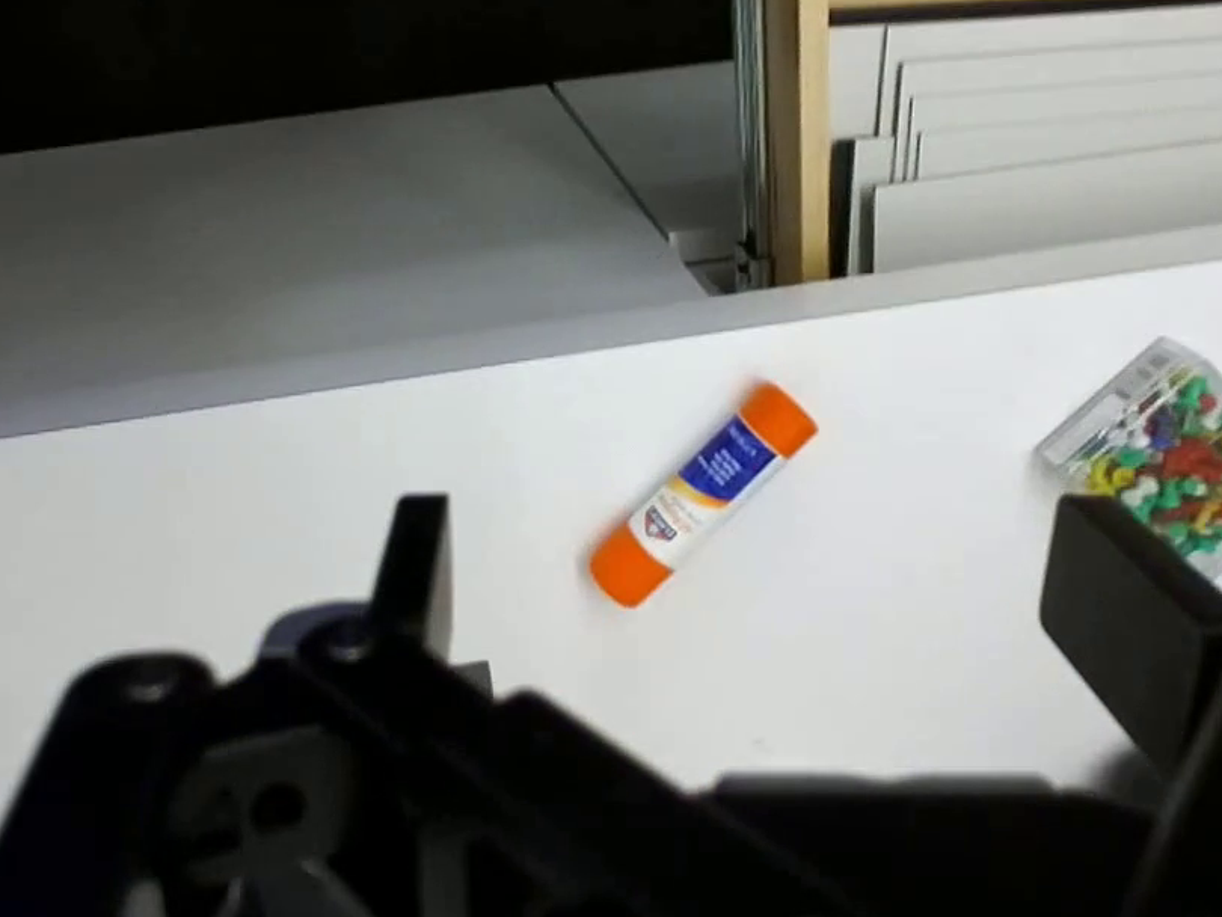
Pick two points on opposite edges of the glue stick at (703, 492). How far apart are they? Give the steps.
Actual size ~ 10.2 cm
Edges: (605, 591), (795, 401)
Apparent size = sqrt((795 - 605)**2 + (591 - 401)**2) = 269 px
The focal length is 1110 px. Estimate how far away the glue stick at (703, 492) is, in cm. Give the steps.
Depth = focal length * actual size / apparent size = 1110 * 10.2 / 269 = 42.1 cm
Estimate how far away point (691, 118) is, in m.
0.905
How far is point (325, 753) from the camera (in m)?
0.111
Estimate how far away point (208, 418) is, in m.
0.407
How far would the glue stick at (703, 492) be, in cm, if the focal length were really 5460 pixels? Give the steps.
Depth = focal length * actual size / apparent size = 5460 * 10.2 / 269 = 207.0 cm
